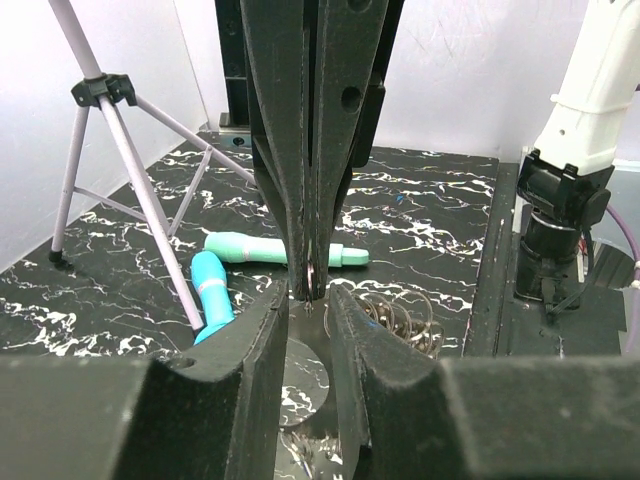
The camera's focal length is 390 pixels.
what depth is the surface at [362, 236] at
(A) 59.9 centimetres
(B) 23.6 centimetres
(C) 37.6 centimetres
(A) 59.9 centimetres

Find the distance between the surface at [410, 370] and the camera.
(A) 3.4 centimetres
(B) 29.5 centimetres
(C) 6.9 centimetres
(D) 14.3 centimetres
(C) 6.9 centimetres

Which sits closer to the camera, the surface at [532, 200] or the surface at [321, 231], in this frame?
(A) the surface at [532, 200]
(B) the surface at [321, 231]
(B) the surface at [321, 231]

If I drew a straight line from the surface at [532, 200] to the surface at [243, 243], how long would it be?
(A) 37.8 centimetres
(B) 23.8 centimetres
(A) 37.8 centimetres

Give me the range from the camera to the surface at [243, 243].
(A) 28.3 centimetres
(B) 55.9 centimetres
(B) 55.9 centimetres

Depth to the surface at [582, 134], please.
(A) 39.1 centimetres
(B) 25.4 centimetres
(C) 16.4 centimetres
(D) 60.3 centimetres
(A) 39.1 centimetres

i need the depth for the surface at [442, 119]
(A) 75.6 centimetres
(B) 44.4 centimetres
(A) 75.6 centimetres

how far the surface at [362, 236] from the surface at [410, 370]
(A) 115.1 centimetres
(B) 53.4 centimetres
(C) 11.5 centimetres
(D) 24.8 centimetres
(B) 53.4 centimetres

